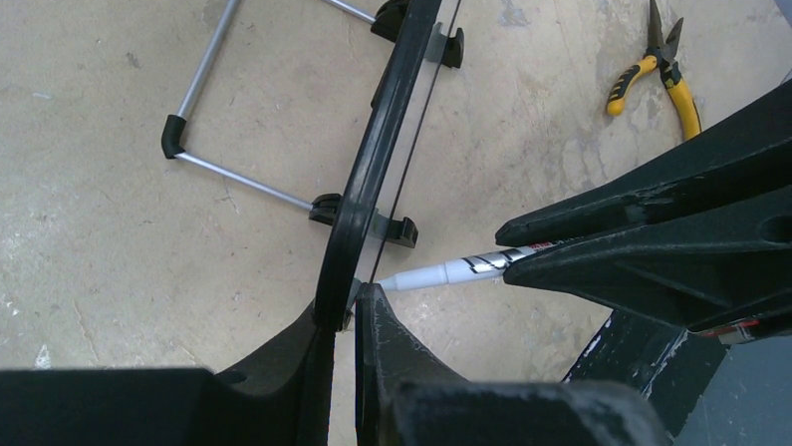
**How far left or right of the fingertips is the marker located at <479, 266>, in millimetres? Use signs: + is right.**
48

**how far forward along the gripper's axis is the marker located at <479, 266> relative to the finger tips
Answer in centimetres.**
1.7

